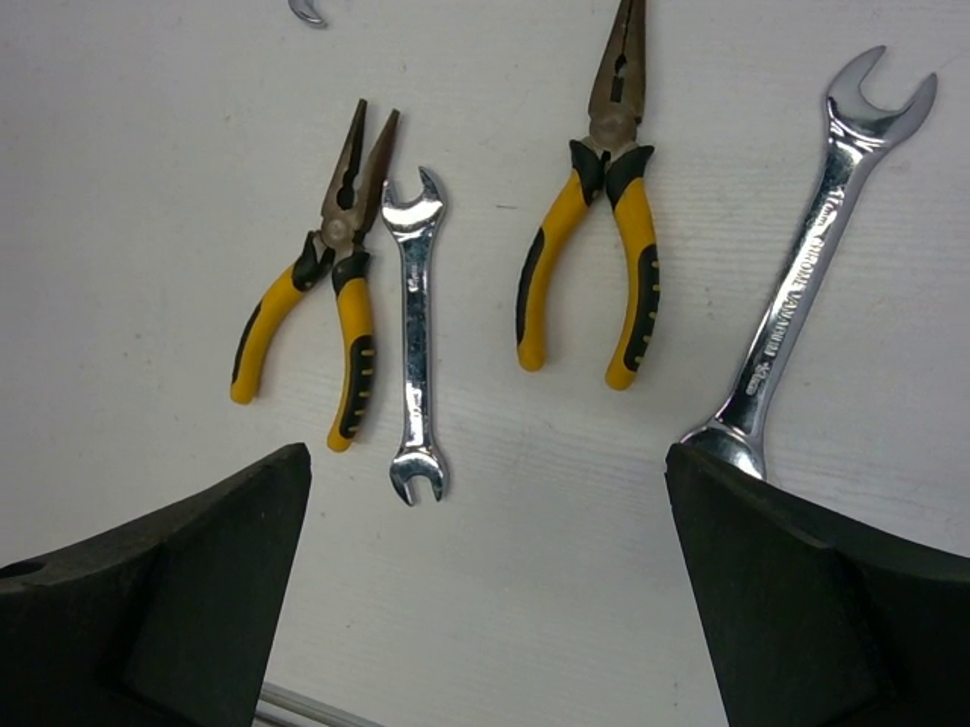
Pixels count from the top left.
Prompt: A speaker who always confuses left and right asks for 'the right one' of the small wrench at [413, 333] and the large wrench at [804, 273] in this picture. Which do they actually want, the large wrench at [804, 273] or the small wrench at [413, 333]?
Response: The small wrench

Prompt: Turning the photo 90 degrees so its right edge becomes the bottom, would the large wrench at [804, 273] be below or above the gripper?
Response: Below

